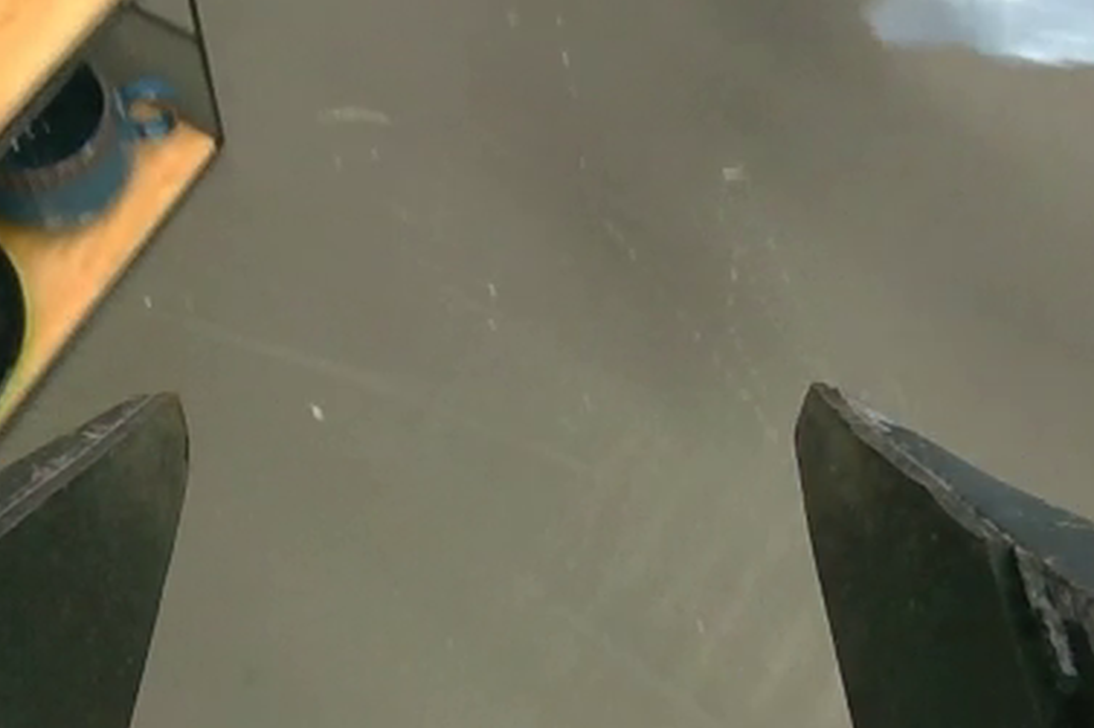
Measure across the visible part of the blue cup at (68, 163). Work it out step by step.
Real size ≈ 9.1 cm
Edges: (20, 224), (136, 80)
Size in pixels = √((136 − 20)² + (224 − 80)²) = 185 px
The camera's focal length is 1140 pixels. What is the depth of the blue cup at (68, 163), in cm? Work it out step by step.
Depth = focal length × real size ÷ size in pixels = 1140 × 9.1 ÷ 185 = 56.1 cm
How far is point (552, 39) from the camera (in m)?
0.690
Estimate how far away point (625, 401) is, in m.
0.584
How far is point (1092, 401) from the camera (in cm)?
60.7
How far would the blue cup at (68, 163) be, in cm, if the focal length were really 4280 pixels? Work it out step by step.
Depth = focal length × real size ÷ size in pixels = 4280 × 9.1 ÷ 185 = 210.5 cm
